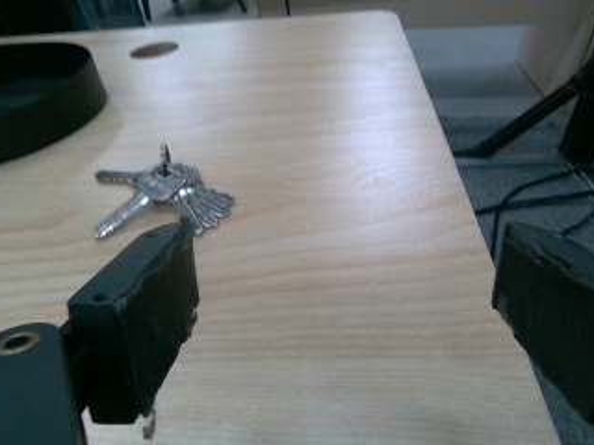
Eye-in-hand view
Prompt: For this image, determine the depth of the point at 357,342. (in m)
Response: It's roughly 0.141 m from the lens.

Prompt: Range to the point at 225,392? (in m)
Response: Roughly 0.132 m.

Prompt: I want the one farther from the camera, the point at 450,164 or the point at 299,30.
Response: I'd go with the point at 299,30.

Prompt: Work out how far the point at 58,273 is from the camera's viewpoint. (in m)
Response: 0.182 m or so.

